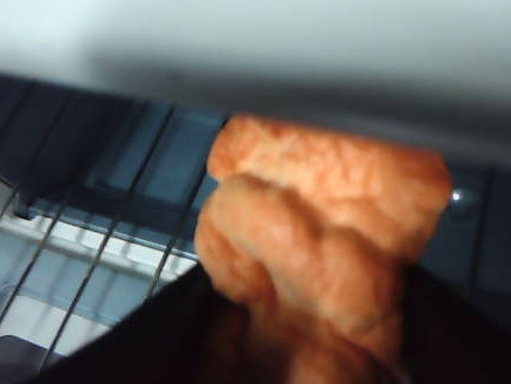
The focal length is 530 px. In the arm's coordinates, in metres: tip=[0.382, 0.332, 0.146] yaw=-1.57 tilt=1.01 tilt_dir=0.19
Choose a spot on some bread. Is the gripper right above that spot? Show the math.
Bread: at (322, 218)
Where the gripper would land: (305, 271)
Gap right in the image ≈ 0.012 m
Gap up in the image ≈ -0.003 m
Image right, in the arm's axes = (cos(yaw), sin(yaw)) = (cos(-1.57), sin(-1.57)) = (0.001, -1.000)
Image up, in the arm's axes = (-sin(yaw), cos(yaw)) = (1.000, 0.001)
Move = gap right × image right + gap up × image up = 0.012 × (0.001, -1.000) + (-0.003) × (1.000, 0.001) = (-0.003, -0.012) m
Target = tip + move = (0.382, 0.332) + (-0.003, -0.012) = (0.379, 0.320) m
Distance to move = √((-0.003)² + (-0.012)²) = 0.012 m
Lined up (within 0.02 m)? 0.012 < 0.02, so yes
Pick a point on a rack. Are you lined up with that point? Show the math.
Rack: at (60, 253)
Where the gripper would land: (305, 271)
Gap right in the image ≈ -0.123 m
Gap up in the image ≈ 0.043 m
Image right, in the arm's axes = (cos(yaw), sin(yaw)) = (cos(-1.57), sin(-1.57)) = (0.001, -1.000)
Image up, in the arm's axes = (-sin(yaw), cos(yaw)) = (1.000, 0.001)
Move = gap right × image right + gap up × image up = -0.123 × (0.001, -1.000) + 0.043 × (1.000, 0.001) = (0.043, 0.123) m
Target = tip + move = (0.382, 0.332) + (0.043, 0.123) = (0.425, 0.455) m
Distance to move = √(0.043² + 0.123²) = 0.130 m
Lined up (within 0.02 m)? 0.130 ≥ 0.02, so no
